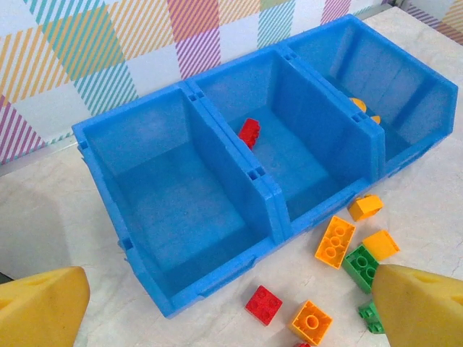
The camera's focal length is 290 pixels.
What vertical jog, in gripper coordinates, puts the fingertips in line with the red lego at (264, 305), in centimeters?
20.5 cm down
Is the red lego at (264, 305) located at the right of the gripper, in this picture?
yes
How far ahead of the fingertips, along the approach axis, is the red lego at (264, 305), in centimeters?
approximately 15.7 cm
